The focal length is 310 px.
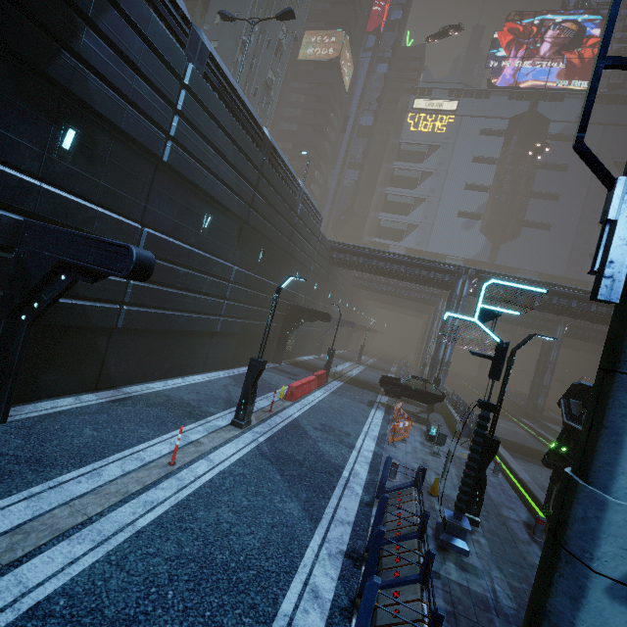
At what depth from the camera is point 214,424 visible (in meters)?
10.8

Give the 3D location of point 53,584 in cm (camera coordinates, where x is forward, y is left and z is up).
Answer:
(433, 359, -374)

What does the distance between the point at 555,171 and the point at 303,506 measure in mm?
79479

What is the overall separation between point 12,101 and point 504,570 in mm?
15432

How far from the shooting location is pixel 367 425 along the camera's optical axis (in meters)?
15.3

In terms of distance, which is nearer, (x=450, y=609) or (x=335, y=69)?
(x=450, y=609)

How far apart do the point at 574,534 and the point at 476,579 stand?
5276 mm

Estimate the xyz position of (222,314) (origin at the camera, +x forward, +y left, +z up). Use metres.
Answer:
(16.69, 4.82, -0.08)

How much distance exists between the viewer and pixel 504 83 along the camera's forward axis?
65.7m

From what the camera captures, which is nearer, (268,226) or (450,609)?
(450,609)

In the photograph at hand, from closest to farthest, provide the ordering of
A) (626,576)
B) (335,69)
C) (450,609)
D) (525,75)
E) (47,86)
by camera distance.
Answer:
1. (626,576)
2. (450,609)
3. (47,86)
4. (335,69)
5. (525,75)

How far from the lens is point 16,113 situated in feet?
23.4

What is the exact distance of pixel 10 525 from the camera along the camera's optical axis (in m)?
5.06

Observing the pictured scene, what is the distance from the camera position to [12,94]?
23.0ft

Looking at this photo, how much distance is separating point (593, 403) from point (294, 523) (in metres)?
6.15

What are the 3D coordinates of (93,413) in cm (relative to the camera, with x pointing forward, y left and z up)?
(927, 651, -297)

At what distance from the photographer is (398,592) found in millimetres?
5094

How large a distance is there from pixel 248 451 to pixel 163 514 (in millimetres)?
3583

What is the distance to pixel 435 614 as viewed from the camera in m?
3.99

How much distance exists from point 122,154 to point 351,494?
1215cm

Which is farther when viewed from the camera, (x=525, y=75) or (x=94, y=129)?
(x=525, y=75)

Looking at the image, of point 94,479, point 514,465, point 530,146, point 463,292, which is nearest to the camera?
point 94,479

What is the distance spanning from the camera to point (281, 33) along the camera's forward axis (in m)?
38.0
